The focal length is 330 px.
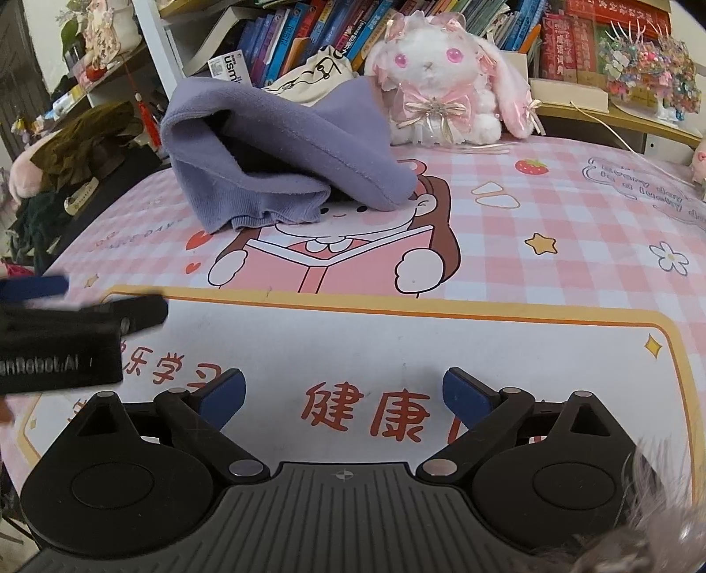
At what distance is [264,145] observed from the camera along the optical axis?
0.753ft

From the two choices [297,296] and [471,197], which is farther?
[471,197]

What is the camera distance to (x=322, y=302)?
0.702ft

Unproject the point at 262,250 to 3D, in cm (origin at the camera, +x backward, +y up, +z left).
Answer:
(-27.4, 3.8, 6.9)

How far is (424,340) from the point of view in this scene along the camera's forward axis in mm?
176

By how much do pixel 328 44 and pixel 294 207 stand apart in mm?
355

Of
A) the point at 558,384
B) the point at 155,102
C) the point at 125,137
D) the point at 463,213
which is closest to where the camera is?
the point at 558,384

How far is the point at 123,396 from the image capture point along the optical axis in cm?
19.0

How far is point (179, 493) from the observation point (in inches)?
1.78

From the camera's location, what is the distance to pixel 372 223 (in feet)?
0.872

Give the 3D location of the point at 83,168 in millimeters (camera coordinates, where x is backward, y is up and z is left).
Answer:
(-516, 279, 572)

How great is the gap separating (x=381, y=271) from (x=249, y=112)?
14.2 cm

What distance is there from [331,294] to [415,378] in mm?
84

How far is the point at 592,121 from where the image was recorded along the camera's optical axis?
30.4 cm

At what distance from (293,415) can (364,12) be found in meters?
0.533

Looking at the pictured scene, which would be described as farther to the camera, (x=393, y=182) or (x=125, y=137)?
(x=125, y=137)

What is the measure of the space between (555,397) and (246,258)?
24.7 cm

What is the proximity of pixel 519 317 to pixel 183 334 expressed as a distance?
0.739ft

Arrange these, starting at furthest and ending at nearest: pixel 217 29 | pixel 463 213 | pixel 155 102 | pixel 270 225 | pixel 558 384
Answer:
pixel 155 102 → pixel 217 29 → pixel 270 225 → pixel 463 213 → pixel 558 384

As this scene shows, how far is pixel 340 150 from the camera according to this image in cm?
22.7

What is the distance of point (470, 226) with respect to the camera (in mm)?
237

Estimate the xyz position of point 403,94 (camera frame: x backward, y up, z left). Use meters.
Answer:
(-0.332, 0.235, -0.070)

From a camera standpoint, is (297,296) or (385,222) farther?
(385,222)
